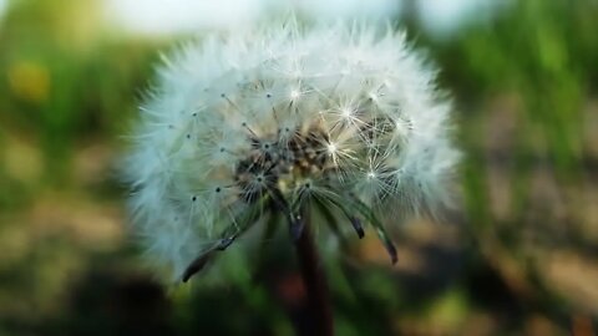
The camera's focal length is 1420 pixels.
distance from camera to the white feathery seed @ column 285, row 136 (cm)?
About 18.2 cm from the camera.
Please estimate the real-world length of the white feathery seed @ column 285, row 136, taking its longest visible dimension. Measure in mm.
About 43 mm, I think.
